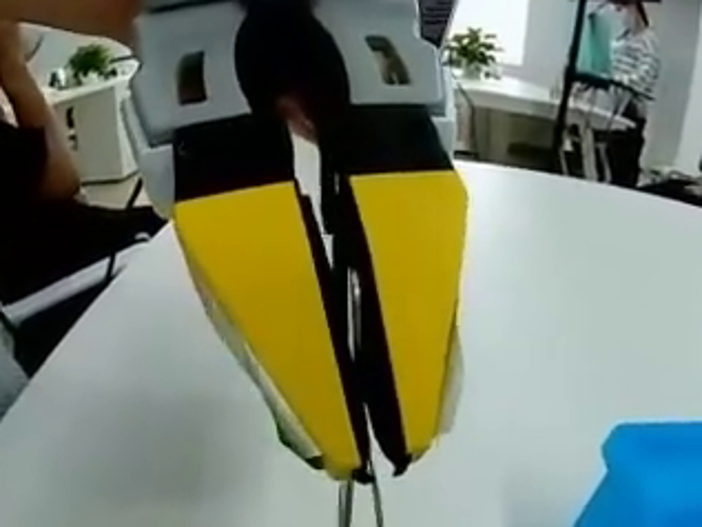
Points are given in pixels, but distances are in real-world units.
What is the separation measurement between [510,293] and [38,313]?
55.9cm

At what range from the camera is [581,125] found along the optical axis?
1902 millimetres

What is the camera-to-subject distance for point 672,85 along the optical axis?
3.411 m

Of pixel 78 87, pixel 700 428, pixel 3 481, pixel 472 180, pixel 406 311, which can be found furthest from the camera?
pixel 78 87

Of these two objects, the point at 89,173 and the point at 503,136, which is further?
the point at 89,173

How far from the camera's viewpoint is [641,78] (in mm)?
1590

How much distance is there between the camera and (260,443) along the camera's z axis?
18.6cm

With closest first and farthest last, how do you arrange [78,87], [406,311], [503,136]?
[406,311]
[503,136]
[78,87]

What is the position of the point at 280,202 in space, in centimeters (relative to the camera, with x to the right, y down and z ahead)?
(-1.2, -1.0, 7.6)

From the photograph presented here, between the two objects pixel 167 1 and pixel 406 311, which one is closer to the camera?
pixel 406 311

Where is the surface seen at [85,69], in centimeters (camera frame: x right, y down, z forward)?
(-206.2, -160.0, 303.1)

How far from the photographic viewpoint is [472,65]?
2.756 meters

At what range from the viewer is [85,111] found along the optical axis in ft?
9.247

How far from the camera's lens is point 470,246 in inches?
14.76

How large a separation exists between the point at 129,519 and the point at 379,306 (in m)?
0.147

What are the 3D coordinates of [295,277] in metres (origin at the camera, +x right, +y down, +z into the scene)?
(-0.008, 0.002, 0.069)

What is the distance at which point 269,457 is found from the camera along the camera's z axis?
0.179m

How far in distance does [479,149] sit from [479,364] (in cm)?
302.0

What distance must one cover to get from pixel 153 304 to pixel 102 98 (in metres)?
3.191

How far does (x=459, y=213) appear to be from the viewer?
0.080 metres

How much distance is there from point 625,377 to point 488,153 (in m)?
2.800

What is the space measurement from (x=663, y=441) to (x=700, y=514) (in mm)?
66

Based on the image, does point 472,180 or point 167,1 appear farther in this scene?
point 472,180
